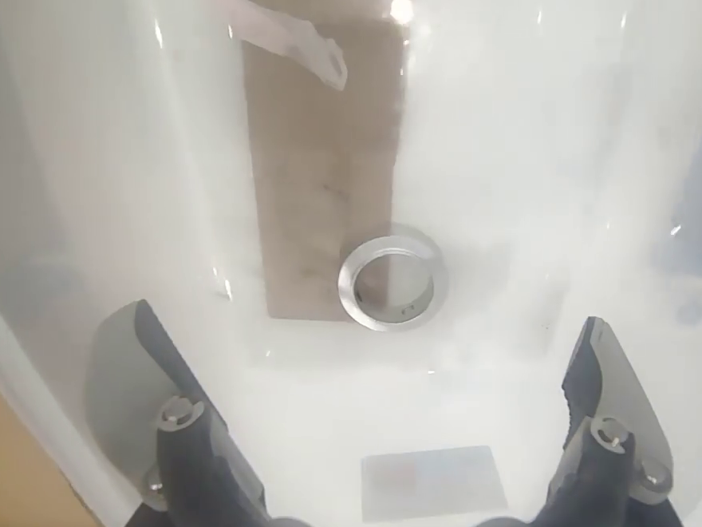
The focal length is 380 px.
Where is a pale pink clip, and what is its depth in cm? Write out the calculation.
Location: (288, 40)
Edges: (217, 3), (347, 68)
Size in the image = √((347 - 217)² + (68 - 3)²) = 145 px
Actual size ≈ 4.9 cm
Distance from the camera = focal length × actual size / size in the image = 380 × 4.9 / 145 = 12.8 cm
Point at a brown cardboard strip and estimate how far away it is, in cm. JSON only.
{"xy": [321, 164], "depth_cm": 15.7}
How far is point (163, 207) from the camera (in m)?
0.163
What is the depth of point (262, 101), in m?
0.143
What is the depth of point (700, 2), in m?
0.127
